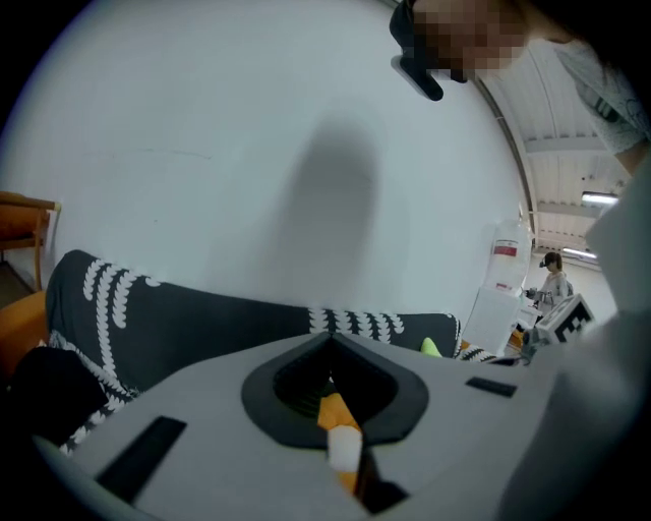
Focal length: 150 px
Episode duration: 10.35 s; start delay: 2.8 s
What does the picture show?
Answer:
A wide-angle view past a pale gripper shows a dark sofa or cushion with white leaf-like patterns against a plain wall, with people wearing dark headgear to the right.
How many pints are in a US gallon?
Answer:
There are 8 US pints in a US gallon.
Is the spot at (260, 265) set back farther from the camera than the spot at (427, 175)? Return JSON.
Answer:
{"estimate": false}
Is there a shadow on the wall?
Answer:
Yes, a soft dark shadow falls on the wall.
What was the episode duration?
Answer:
10.35 s
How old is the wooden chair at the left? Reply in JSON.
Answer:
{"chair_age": null, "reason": "The photo can't show how old the chair is."}
